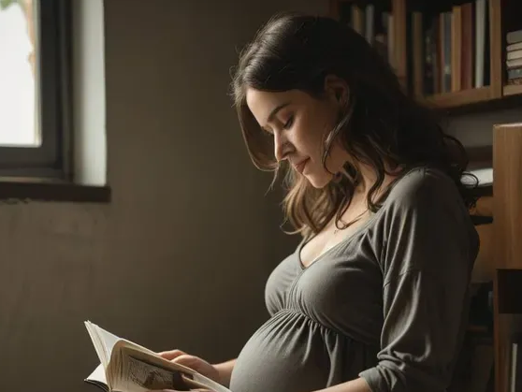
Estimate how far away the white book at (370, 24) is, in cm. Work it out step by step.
Edge pixels: (369, 3), (369, 43)
Actual size ≈ 8.9 cm
Apparent size = 43 - 3 = 40 px
Focal length ≈ 930 px
Depth = focal length · actual size / apparent size = 930 · 8.9 / 40 = 206.9 cm
